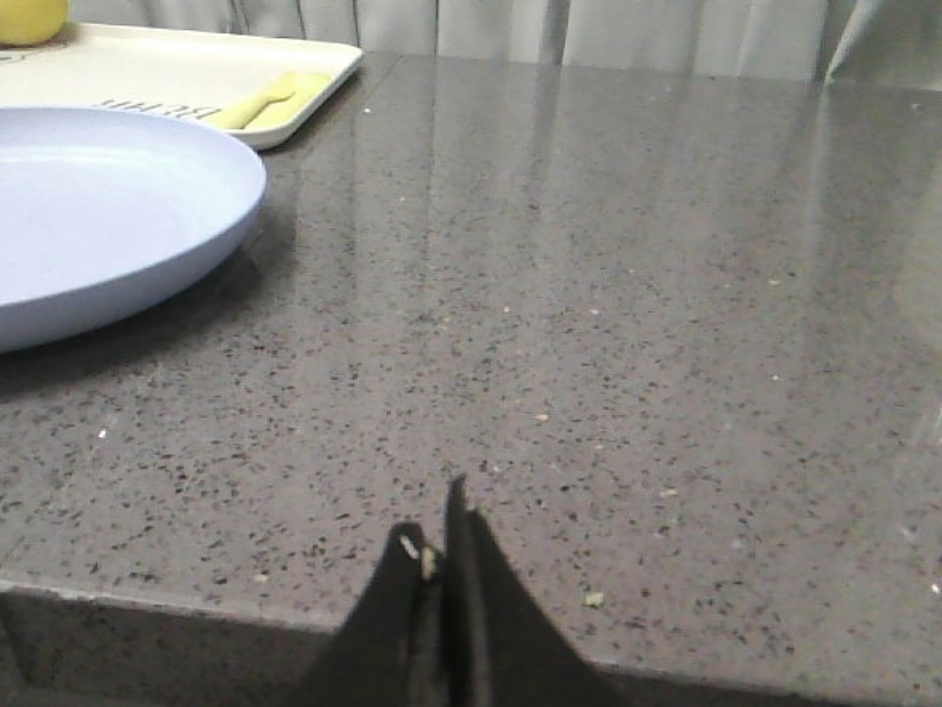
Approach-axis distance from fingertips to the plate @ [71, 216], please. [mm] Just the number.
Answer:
256
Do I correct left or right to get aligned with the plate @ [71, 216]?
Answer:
left
